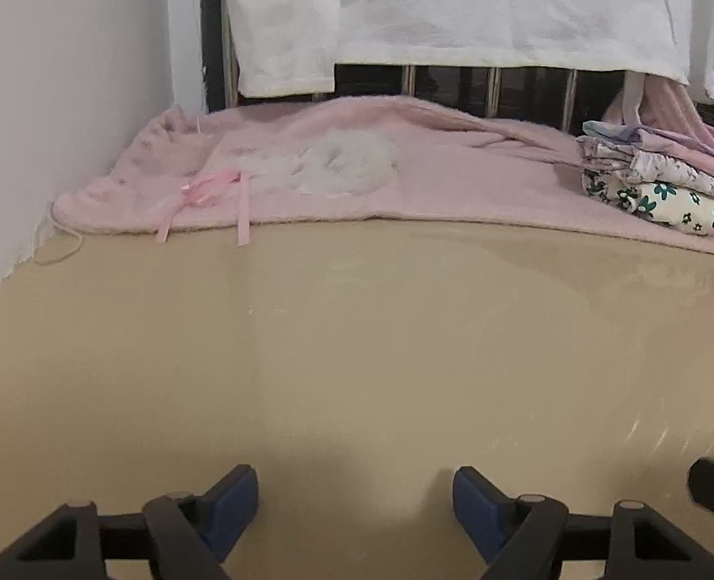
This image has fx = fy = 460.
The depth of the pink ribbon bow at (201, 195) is 0.413 metres.
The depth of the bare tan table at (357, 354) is 0.230 metres.
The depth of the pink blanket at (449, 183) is 0.441 metres.
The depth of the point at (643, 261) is 0.355 metres.
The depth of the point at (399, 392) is 0.206 metres.
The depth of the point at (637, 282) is 0.317 metres.
